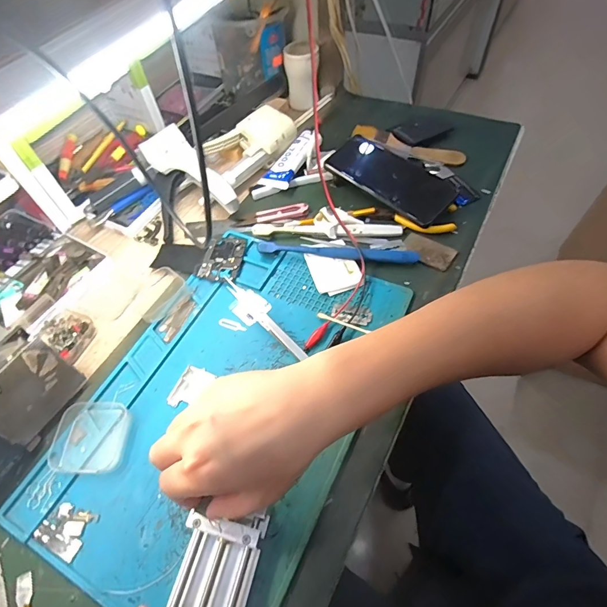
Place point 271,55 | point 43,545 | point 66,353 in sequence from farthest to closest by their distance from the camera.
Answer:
1. point 271,55
2. point 66,353
3. point 43,545

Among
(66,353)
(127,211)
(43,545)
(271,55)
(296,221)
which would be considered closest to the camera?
(43,545)

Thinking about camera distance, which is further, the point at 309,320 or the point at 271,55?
the point at 271,55

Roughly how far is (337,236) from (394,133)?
22.4 centimetres

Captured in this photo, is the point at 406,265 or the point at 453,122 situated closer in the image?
the point at 406,265

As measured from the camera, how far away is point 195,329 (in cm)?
40.5

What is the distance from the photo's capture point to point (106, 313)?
16.84 inches

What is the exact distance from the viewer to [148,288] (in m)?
0.445

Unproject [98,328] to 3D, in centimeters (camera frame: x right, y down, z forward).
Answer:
(-23.6, 2.9, 41.9)

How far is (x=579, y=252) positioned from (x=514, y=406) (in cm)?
61.5

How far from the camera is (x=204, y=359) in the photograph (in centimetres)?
38.4

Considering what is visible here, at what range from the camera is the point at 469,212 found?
0.481 m

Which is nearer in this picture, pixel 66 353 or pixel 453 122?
pixel 66 353

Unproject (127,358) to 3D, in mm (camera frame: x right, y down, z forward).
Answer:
(-188, 59, 386)

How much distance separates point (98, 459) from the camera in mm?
320

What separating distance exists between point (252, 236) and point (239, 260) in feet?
0.131

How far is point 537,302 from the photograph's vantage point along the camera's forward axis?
0.832 ft

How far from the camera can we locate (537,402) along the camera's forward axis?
0.994 metres

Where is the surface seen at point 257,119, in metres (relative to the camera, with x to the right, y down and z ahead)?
(-0.066, -0.258, 0.541)

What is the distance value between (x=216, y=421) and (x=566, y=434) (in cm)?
107.1

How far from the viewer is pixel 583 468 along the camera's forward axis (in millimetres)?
943

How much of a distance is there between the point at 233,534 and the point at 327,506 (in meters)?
0.081

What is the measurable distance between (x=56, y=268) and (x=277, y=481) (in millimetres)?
418
